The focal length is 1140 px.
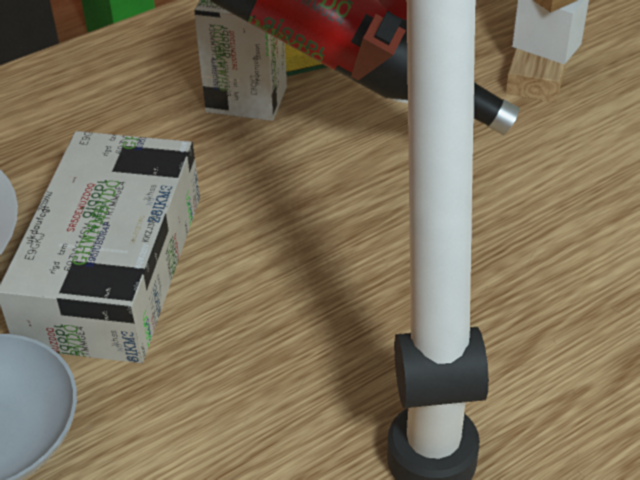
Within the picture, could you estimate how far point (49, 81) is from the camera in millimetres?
1296

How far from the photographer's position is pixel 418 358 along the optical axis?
812 millimetres

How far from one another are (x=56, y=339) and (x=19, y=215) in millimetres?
194

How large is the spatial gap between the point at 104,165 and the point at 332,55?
0.239 m

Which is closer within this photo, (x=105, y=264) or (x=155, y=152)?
(x=105, y=264)

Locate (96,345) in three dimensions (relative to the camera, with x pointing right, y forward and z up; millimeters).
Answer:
(-195, 993, -92)

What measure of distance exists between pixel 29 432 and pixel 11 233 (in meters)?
0.223

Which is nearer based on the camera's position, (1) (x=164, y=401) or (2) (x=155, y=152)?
(1) (x=164, y=401)

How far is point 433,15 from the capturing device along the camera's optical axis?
692 millimetres

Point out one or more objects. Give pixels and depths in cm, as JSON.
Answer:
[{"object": "box", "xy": [103, 246], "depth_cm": 99.9}]

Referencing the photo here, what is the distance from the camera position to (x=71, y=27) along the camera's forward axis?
2.988 m

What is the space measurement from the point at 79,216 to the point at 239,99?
27.2 centimetres

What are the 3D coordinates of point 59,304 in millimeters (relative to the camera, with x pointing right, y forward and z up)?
(-220, 961, -55)

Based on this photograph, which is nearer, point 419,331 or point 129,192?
point 419,331

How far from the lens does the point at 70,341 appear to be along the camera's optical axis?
3.265 feet

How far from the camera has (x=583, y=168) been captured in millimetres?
1174

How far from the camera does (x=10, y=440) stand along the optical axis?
3.089 ft

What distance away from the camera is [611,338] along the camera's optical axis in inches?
39.86
